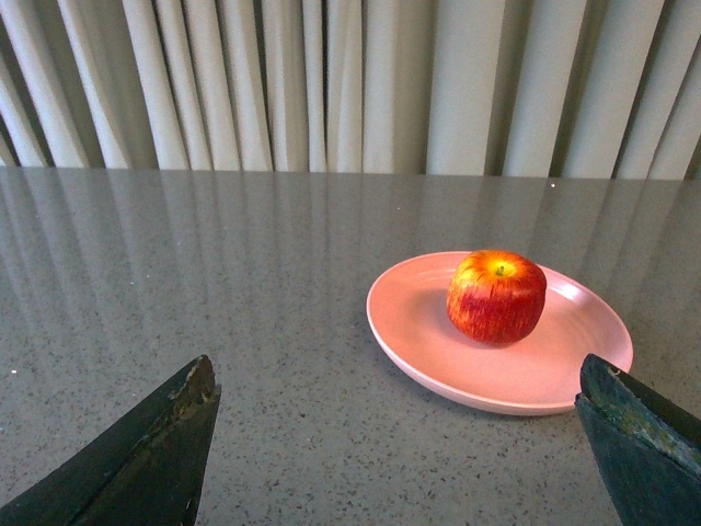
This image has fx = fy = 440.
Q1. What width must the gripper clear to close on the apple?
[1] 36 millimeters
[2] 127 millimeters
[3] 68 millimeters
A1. 3

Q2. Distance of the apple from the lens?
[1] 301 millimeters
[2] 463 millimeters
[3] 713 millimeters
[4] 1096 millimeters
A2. 1

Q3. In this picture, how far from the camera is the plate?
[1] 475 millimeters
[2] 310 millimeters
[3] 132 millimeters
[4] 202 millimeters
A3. 2

